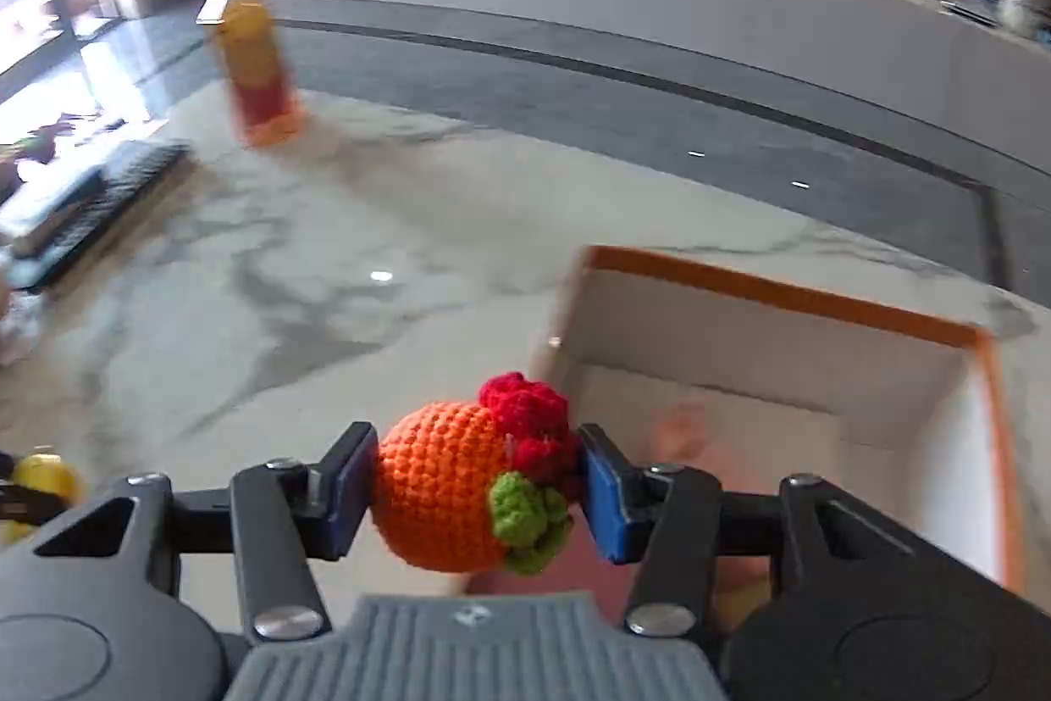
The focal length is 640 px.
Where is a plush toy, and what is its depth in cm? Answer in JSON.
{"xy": [476, 484], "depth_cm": 11.3}
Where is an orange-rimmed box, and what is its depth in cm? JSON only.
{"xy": [890, 396], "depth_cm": 28.7}
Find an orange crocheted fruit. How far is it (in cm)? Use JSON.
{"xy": [438, 460], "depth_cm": 11.4}
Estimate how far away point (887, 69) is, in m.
1.260
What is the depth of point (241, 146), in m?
0.609
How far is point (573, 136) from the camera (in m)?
1.288
